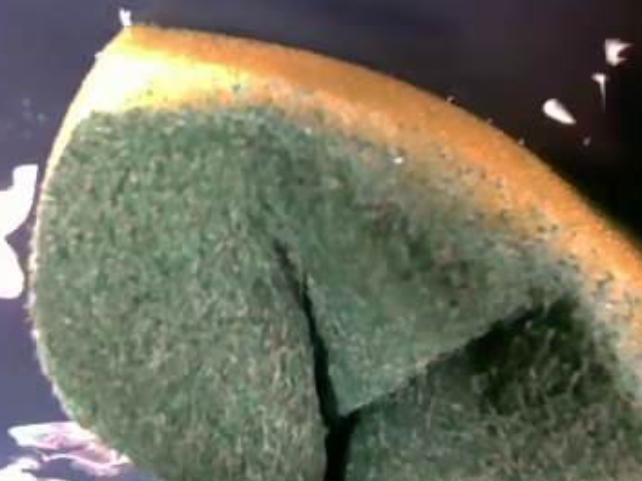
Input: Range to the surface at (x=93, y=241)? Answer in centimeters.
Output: 6.2 cm
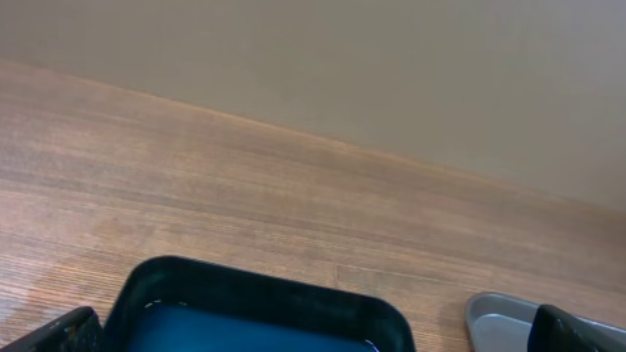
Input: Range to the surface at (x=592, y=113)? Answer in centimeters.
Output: 62.3 cm
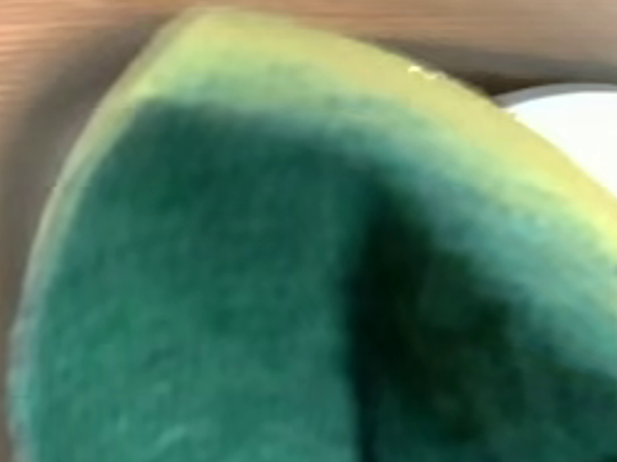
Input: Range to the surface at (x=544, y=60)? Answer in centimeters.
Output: 22.4 cm
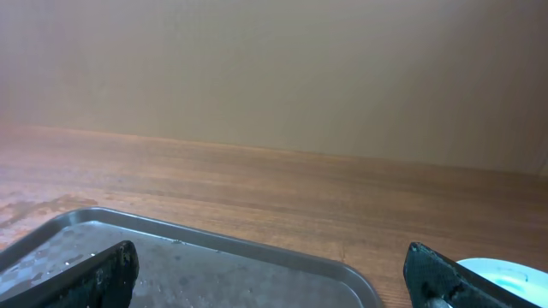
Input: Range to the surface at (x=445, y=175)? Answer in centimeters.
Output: 57.3 cm
